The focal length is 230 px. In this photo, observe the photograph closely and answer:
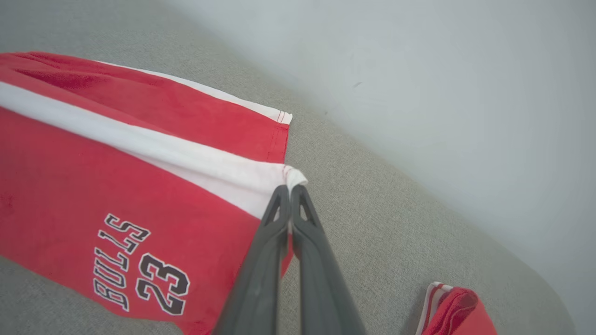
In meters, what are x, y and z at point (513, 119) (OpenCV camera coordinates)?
(0.312, -0.096, 0.320)

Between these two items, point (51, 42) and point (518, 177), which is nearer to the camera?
point (51, 42)

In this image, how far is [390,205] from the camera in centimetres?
28.5

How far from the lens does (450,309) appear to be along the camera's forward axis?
18.9cm

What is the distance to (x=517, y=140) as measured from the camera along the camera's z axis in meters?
0.331

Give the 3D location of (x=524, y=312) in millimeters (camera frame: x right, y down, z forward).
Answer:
(273, 153, 262)

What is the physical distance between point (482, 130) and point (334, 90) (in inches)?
10.26

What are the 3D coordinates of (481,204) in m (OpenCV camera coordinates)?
(0.340, 0.034, 0.417)

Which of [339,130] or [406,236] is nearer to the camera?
[406,236]

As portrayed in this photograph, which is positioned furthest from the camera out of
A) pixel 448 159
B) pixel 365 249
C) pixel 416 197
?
pixel 448 159

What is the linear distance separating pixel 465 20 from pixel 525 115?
15.6 cm

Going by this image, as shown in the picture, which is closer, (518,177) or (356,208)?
(356,208)

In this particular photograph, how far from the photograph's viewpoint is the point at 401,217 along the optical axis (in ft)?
0.913

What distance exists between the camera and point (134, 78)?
268 millimetres

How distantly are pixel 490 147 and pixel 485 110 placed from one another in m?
0.063

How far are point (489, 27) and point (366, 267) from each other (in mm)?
338

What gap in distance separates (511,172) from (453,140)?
10.2 centimetres

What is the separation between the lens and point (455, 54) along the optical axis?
1.034 ft

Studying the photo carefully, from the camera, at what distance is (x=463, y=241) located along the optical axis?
291 millimetres

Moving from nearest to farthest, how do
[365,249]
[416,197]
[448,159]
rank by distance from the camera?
1. [365,249]
2. [416,197]
3. [448,159]

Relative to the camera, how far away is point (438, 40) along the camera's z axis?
316mm

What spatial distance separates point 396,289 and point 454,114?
29.6 cm

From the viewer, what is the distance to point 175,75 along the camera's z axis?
30.1 centimetres
